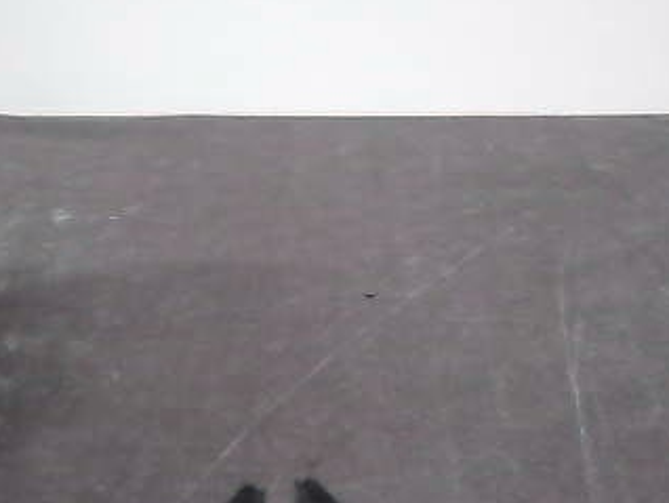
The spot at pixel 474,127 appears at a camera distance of 0.702 meters.
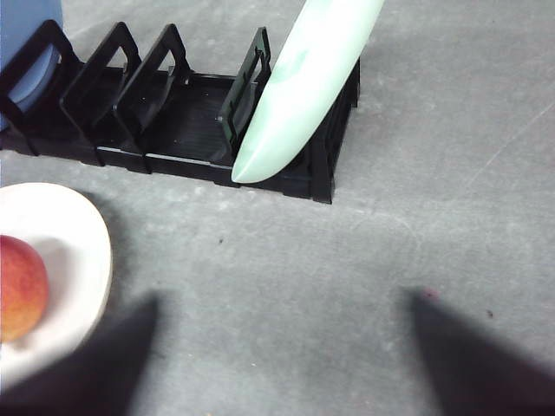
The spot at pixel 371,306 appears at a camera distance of 0.264 meters.
